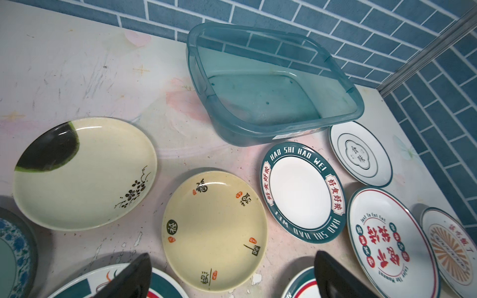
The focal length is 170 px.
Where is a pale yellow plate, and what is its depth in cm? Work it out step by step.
Pixel: (214, 220)
Opposite edges: (161, 232), (266, 229)
Apparent size = sqrt((266 - 161)^2 + (232 - 229)^2) = 105 px
True size: about 14.8 cm
Distance = focal length * true size / apparent size = 170 * 14.8 / 105 = 24.0 cm
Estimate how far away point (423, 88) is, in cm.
56.8
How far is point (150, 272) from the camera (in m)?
0.09
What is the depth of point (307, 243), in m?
0.28
